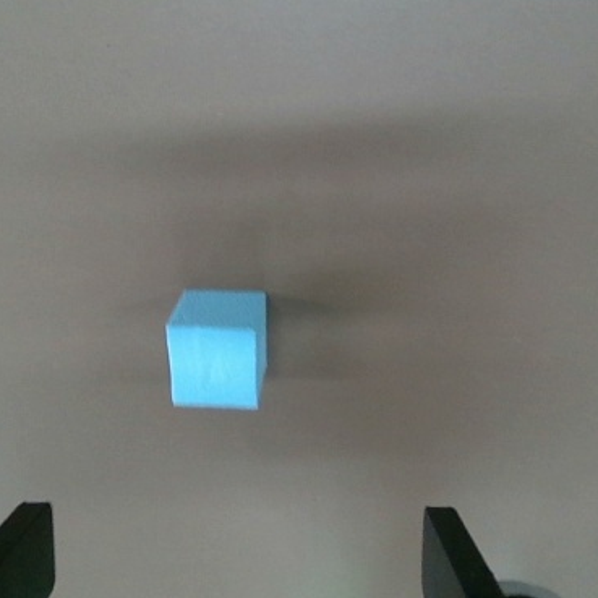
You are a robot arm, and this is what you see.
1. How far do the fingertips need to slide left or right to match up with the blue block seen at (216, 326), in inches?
Left by 1.3 in
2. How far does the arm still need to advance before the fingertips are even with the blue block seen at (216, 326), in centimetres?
25.1 cm
